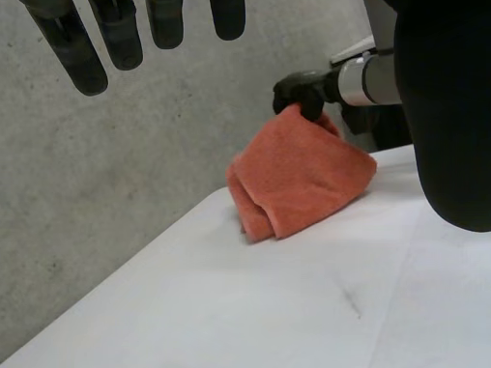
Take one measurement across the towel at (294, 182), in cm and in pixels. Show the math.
Physical size ~ 15.6 cm
Endpoints: (252, 140), (327, 215)
Apparent size = sqrt((327 - 252)**2 + (215 - 140)**2) = 106 px
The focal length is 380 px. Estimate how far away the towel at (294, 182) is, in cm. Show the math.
Distance = focal length * physical size / apparent size = 380 * 15.6 / 106 = 55.9 cm
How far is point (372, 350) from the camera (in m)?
0.299
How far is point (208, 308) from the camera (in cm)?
45.5
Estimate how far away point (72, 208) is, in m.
0.691
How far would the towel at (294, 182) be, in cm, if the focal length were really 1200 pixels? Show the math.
Distance = focal length * physical size / apparent size = 1200 * 15.6 / 106 = 176.6 cm
